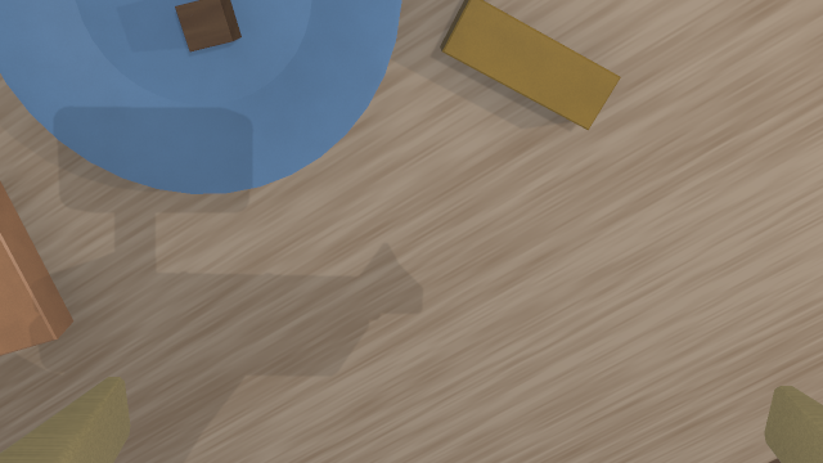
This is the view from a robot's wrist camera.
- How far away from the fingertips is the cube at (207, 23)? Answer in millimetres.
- Distance is 288 mm.
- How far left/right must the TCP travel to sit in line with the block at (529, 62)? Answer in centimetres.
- Probably 5.6 cm to the right.
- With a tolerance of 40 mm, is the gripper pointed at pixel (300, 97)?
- No.
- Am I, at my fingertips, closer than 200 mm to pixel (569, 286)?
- No.
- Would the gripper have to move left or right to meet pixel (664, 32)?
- Should be right.
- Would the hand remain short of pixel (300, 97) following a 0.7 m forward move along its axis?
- No.
